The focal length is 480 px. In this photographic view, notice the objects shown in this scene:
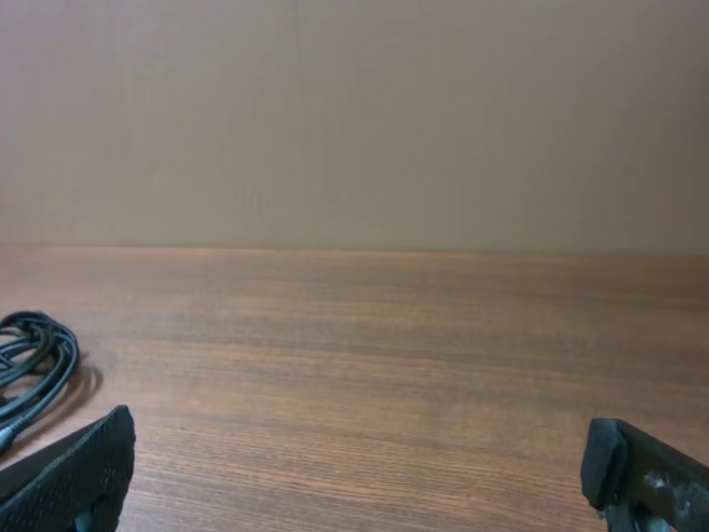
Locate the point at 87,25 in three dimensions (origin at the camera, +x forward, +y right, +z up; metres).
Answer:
(0.603, -0.334, 0.302)

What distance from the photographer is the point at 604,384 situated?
0.37 meters

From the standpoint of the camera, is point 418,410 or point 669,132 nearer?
point 418,410

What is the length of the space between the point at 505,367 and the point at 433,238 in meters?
0.26

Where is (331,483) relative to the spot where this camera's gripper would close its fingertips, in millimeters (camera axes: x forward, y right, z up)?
(214, -17, -106)

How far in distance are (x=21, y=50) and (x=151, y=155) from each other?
0.21 metres

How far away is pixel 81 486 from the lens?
0.258 ft

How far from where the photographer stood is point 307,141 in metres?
0.60

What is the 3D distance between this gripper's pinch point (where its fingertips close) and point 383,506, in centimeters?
22.7

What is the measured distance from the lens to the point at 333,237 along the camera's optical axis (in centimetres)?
65.7

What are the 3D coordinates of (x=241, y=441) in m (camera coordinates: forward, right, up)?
(0.350, -0.082, -0.127)

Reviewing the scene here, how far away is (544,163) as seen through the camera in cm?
55.2

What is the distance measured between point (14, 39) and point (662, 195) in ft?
2.74

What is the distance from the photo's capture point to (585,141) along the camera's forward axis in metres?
0.53

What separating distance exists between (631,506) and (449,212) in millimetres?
540

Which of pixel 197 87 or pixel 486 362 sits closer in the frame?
pixel 486 362

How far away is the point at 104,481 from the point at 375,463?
26.1 centimetres

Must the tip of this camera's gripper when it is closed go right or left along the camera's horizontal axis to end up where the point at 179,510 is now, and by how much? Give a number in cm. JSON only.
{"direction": "left", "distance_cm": 11.2}

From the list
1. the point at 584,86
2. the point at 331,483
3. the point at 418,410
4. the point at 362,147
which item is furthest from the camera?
the point at 362,147

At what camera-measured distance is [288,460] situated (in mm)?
330

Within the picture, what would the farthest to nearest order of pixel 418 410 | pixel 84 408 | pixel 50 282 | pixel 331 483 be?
pixel 50 282 → pixel 84 408 → pixel 418 410 → pixel 331 483

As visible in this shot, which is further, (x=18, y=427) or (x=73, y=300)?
(x=73, y=300)

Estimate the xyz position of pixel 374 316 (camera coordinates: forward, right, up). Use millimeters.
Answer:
(491, 21, -52)

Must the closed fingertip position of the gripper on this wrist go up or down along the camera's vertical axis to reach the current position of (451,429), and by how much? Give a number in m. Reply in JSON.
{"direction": "down", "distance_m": 0.083}

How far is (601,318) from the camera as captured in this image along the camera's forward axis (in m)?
0.45

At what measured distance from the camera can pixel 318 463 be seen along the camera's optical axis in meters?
0.33

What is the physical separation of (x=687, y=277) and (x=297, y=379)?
1.420 ft
